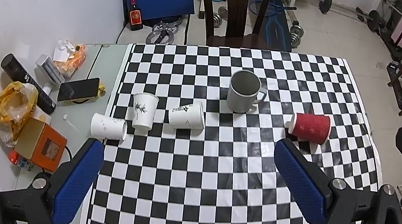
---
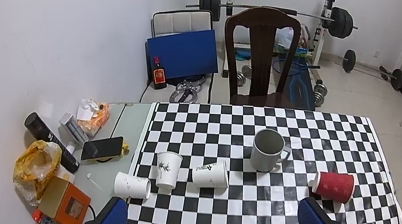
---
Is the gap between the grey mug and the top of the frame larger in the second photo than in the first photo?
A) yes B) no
A) yes
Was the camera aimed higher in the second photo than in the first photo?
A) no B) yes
B) yes
